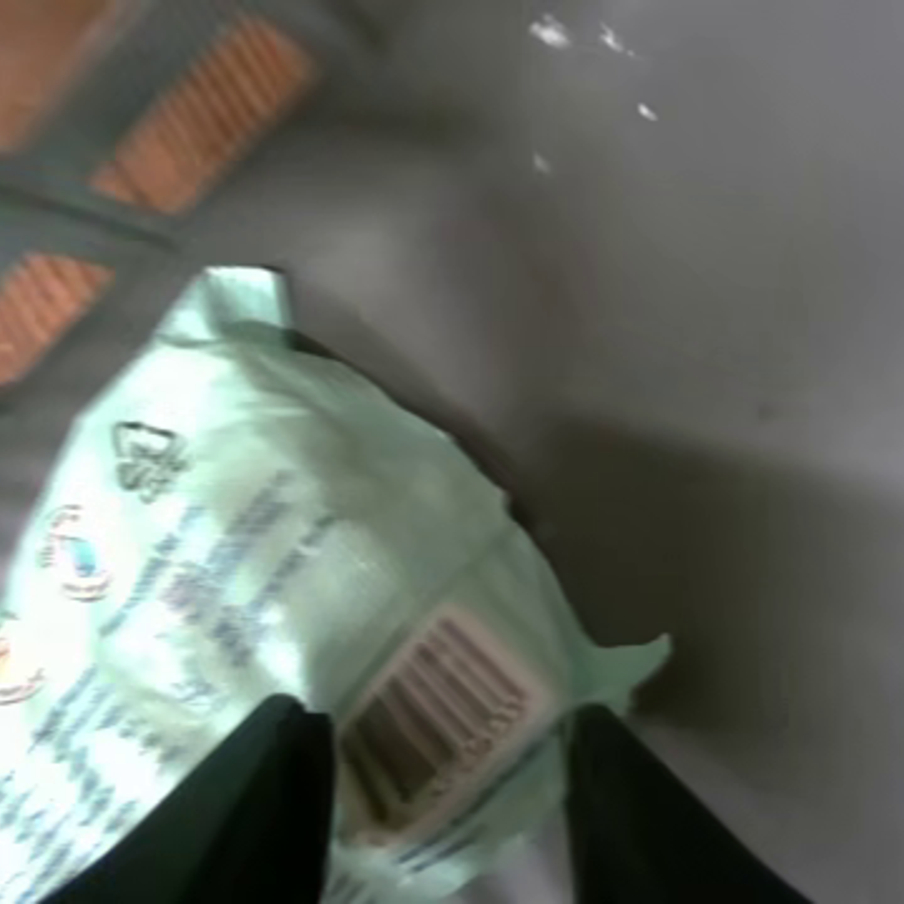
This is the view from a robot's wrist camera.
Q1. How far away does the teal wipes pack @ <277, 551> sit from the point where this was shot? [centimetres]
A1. Its depth is about 9.3 centimetres.

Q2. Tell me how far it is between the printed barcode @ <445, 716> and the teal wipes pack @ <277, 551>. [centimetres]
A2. Best guess: 2.6 centimetres.

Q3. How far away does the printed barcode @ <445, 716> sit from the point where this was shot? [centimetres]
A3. The camera is 8.7 centimetres from the printed barcode @ <445, 716>.

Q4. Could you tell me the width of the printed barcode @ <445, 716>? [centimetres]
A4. Looks like 1.5 centimetres.

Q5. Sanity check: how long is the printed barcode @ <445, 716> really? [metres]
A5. I'd guess 0.022 metres.

